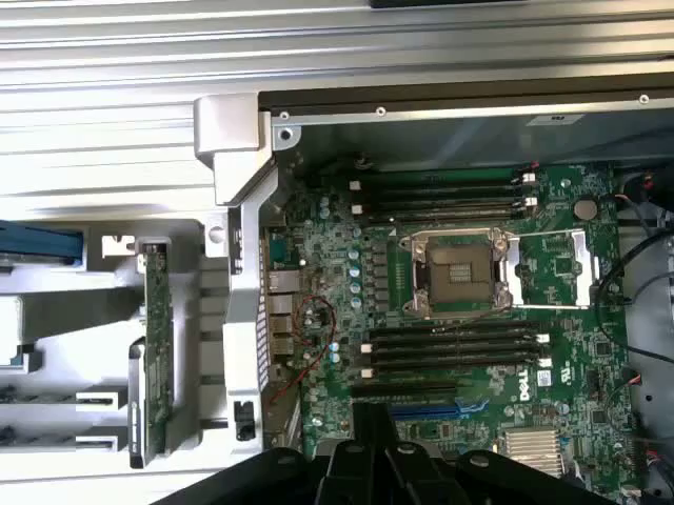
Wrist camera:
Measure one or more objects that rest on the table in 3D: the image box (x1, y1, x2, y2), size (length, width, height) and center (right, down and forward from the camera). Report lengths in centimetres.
1. green circuit board card: [143, 244, 174, 461]; [16.0, 1.4, 7.6]; [-14.0, 7.5, 33.8] cm

